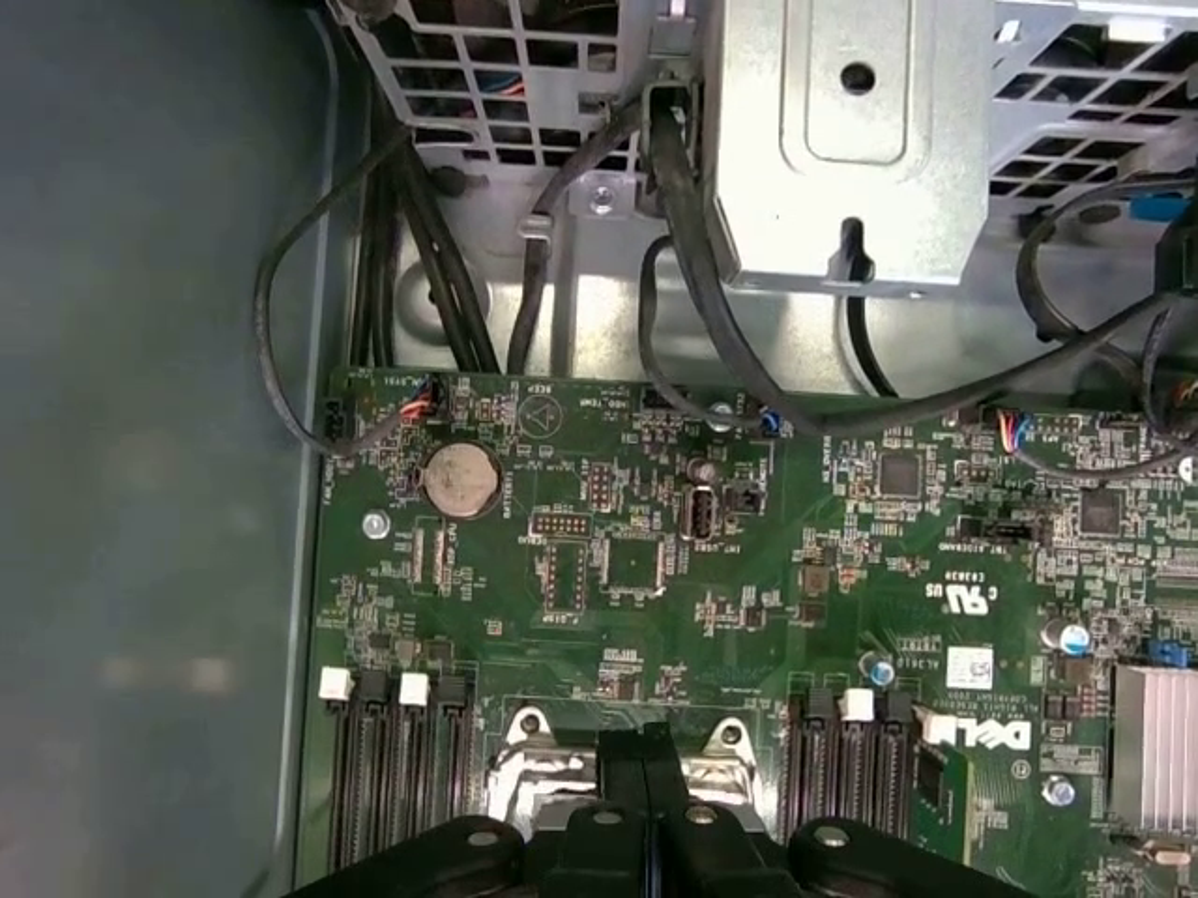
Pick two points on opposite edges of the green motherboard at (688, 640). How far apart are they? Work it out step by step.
True size ≈ 23.9 cm
Edges: (313, 625), (1185, 661)
Size in pixels = sqrt((1185 - 313)^2 + (661 - 625)^2) = 873 px
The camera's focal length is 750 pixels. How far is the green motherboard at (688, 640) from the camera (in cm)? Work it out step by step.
Depth = focal length * true size / size in pixels = 750 * 23.9 / 873 = 20.5 cm
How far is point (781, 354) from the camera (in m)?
0.225
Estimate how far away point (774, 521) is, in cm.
20.9
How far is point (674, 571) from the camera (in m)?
0.208
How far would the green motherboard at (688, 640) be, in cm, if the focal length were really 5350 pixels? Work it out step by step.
Depth = focal length * true size / size in pixels = 5350 * 23.9 / 873 = 146.5 cm
